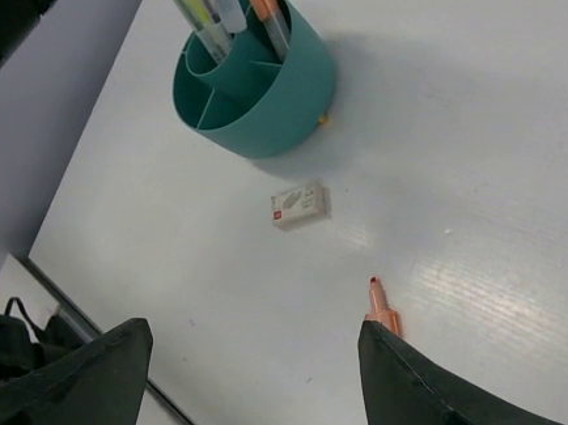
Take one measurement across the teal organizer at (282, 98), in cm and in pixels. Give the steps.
Physical size ≈ 14.0 cm
Opposite edges: (198, 131), (312, 29)
Apparent size = √((312 - 198)² + (131 - 29)²) = 153 px
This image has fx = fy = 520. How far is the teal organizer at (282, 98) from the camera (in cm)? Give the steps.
Distance = focal length · physical size / apparent size = 520 · 14.0 / 153 = 47.6 cm
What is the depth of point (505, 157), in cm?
40.1
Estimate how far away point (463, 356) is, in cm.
38.8
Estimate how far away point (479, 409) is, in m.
0.082
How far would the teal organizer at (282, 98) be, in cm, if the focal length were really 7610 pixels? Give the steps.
Distance = focal length · physical size / apparent size = 7610 · 14.0 / 153 = 696.3 cm
